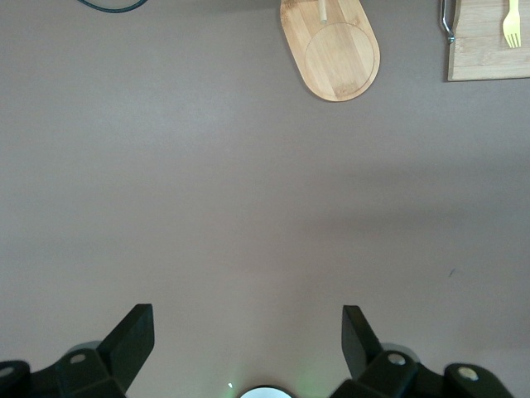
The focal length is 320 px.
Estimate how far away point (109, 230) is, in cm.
64.1
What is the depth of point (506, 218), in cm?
60.4
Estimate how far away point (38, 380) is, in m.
0.10
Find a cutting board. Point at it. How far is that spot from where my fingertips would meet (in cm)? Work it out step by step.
Where the fingertips would meet: pixel (247, 324), depth ≈ 16.4 cm
Cutting board: pixel (335, 53), depth ≈ 55.0 cm
Ahead = object depth − fingertip depth = 55.0 − 16.4 = 38.6 cm
Right of the fingertips ≈ 12.8 cm
Down from the fingertips ≈ -31.9 cm
Total distance = √(ahead² + right² + down²) = √(38.6² + 12.8² + (-31.9)²) = 51.7 cm
